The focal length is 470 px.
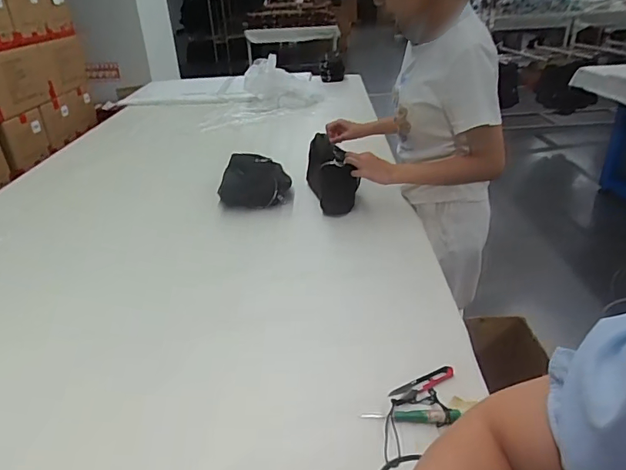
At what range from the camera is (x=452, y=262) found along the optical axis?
1.265m

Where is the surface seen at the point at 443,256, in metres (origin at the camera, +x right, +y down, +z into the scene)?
(0.335, 0.055, 1.224)

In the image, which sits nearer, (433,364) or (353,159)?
(433,364)

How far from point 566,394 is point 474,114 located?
2.883 ft

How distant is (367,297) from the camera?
96.3 cm

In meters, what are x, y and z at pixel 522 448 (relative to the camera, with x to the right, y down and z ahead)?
(0.148, 0.150, 0.337)

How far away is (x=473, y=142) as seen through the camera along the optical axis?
105.7 centimetres

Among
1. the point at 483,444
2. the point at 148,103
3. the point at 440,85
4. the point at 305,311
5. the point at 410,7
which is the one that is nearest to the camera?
the point at 483,444

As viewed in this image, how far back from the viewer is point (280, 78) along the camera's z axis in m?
2.495

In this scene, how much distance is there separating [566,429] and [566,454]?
0.044ft

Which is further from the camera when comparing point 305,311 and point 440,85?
point 440,85

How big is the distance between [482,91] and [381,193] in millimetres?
387

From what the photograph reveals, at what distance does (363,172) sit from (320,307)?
406mm

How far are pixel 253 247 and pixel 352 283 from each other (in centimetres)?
24.8

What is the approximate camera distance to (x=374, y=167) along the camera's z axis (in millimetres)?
1170

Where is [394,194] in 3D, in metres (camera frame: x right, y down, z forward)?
(0.226, -0.112, 1.314)

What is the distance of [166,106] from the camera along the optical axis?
104.51 inches

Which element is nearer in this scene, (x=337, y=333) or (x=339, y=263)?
(x=337, y=333)

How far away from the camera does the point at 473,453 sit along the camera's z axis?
0.320 meters

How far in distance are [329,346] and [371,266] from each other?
11.48 inches

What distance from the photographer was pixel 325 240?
3.742 ft

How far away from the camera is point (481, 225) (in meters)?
1.243

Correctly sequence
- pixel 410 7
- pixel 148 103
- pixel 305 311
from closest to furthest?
pixel 305 311
pixel 410 7
pixel 148 103
